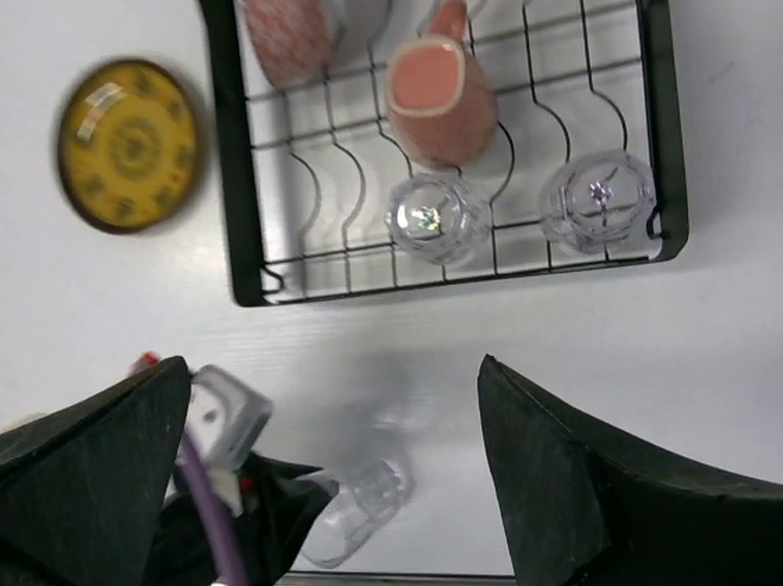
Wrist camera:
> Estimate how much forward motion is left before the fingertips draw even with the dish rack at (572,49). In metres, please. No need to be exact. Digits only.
0.28
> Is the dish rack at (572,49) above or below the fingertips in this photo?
above
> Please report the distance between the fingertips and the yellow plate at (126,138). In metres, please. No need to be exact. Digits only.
0.42
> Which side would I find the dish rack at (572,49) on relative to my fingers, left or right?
right
